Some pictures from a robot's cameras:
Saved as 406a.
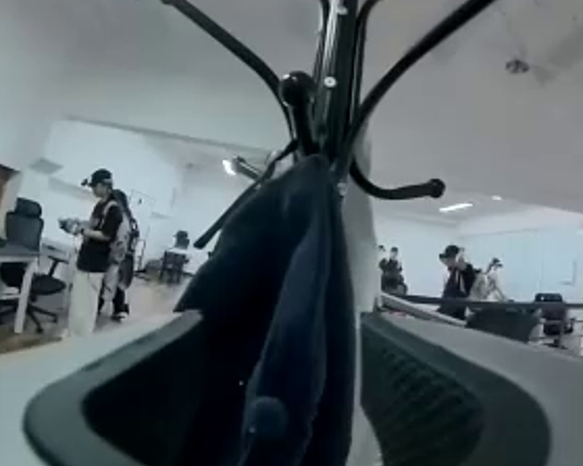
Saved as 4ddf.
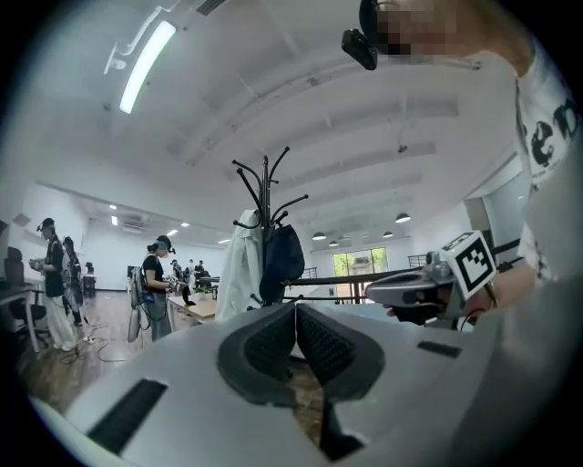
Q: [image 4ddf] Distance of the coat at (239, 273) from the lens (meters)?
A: 0.62 m.
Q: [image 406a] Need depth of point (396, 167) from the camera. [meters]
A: 3.16 m.
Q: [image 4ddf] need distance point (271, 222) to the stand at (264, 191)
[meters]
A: 0.16 m.
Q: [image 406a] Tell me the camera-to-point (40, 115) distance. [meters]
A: 2.55 m.
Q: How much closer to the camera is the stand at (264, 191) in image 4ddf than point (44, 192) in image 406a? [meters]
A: 2.28 m.
